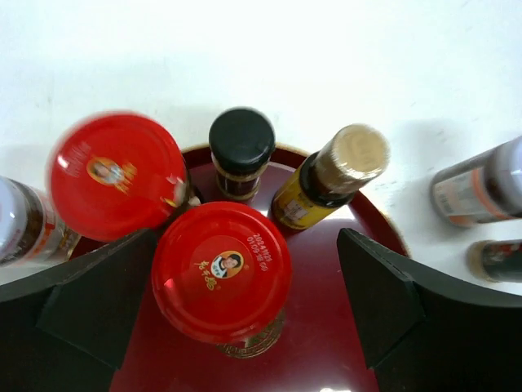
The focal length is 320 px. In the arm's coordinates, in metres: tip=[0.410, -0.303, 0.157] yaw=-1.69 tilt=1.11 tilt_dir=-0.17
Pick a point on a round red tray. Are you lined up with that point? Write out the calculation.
Round red tray: at (316, 355)
Going straight down, the gripper lands at: (244, 237)
Offset right in the picture ≈ 0.072 m
Offset up in the picture ≈ -0.086 m
Picture right, in the arm's axes = (cos(yaw), sin(yaw)) = (cos(-1.69), sin(-1.69)) = (-0.119, -0.993)
Picture up, in the arm's axes = (-sin(yaw), cos(yaw)) = (0.993, -0.119)
Move = offset right × picture right + offset up × picture up = 0.072 × (-0.119, -0.993) + (-0.086) × (0.993, -0.119) = (-0.094, -0.061) m
New position = tip + move = (0.410, -0.303) + (-0.094, -0.061) = (0.316, -0.364) m
Distance to move = √((-0.094)² + (-0.061)²) = 0.112 m
Lined up (within 0.02 m)? 0.112 ≥ 0.02, so no
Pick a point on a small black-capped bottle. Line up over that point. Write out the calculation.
Small black-capped bottle: at (241, 139)
Going straight down, the gripper lands at: (244, 237)
Offset right in the picture ≈ -0.001 m
Offset up in the picture ≈ 0.063 m
Picture right, in the arm's axes = (cos(yaw), sin(yaw)) = (cos(-1.69), sin(-1.69)) = (-0.119, -0.993)
Picture up, in the arm's axes = (-sin(yaw), cos(yaw)) = (0.993, -0.119)
Move = offset right × picture right + offset up × picture up = -0.001 × (-0.119, -0.993) + 0.063 × (0.993, -0.119) = (0.063, -0.007) m
New position = tip + move = (0.410, -0.303) + (0.063, -0.007) = (0.473, -0.310) m
Distance to move = √(0.063² + (-0.007)²) = 0.063 m
Already lined up (within 0.02 m)? 0.063 ≥ 0.02, so no
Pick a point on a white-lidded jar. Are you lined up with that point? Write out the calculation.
White-lidded jar: at (35, 236)
Going straight down, the gripper lands at: (244, 237)
Offset right in the picture ≈ -0.137 m
Offset up in the picture ≈ 0.007 m
Picture right, in the arm's axes = (cos(yaw), sin(yaw)) = (cos(-1.69), sin(-1.69)) = (-0.119, -0.993)
Picture up, in the arm's axes = (-sin(yaw), cos(yaw)) = (0.993, -0.119)
Move = offset right × picture right + offset up × picture up = -0.137 × (-0.119, -0.993) + 0.007 × (0.993, -0.119) = (0.023, 0.135) m
New position = tip + move = (0.410, -0.303) + (0.023, 0.135) = (0.433, -0.168) m
Distance to move = √(0.023² + 0.135²) = 0.137 m
Lined up (within 0.02 m)? 0.137 ≥ 0.02, so no
